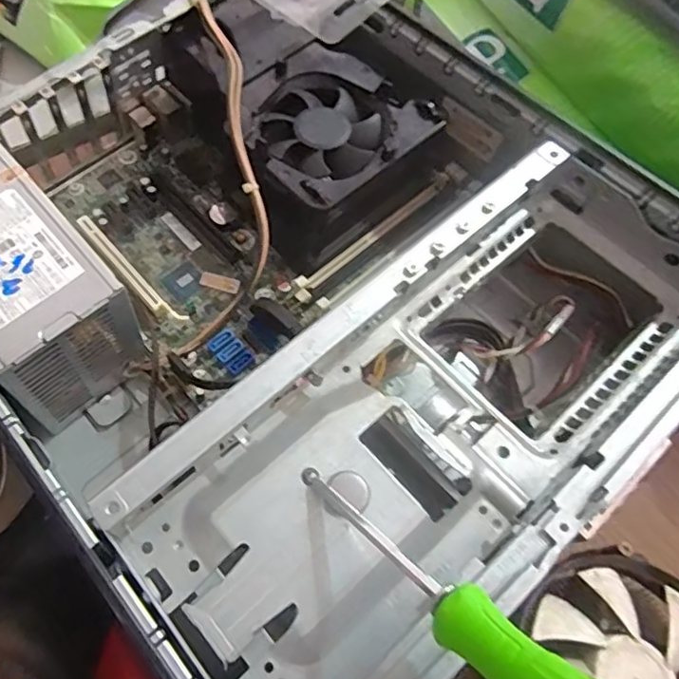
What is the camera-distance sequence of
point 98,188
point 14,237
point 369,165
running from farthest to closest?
1. point 98,188
2. point 369,165
3. point 14,237

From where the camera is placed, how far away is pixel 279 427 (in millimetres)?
287

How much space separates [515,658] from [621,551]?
13.3cm

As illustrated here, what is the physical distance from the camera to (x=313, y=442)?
0.280 m

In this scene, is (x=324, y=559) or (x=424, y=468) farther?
(x=424, y=468)

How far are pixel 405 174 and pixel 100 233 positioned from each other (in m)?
0.218

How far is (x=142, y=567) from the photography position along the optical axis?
0.252 meters

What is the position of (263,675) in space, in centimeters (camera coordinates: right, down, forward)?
(-3.4, 13.8, 24.5)

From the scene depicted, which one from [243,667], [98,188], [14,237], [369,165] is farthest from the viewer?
[98,188]

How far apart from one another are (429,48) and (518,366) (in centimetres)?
20.8

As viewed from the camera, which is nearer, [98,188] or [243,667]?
[243,667]

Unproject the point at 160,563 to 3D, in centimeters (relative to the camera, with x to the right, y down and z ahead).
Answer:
(-8.1, 9.9, 25.3)

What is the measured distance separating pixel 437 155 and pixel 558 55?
0.334 feet

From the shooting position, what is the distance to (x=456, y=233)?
325mm

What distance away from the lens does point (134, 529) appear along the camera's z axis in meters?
0.256

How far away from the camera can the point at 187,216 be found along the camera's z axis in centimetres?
39.9

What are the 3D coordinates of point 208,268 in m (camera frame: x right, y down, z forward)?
(-0.090, -0.048, 0.384)

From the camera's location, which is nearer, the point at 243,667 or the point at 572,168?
the point at 243,667

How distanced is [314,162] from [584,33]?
0.653 feet

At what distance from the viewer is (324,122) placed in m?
0.373

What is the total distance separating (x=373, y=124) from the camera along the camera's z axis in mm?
376

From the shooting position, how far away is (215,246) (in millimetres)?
391

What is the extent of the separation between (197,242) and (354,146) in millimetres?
121
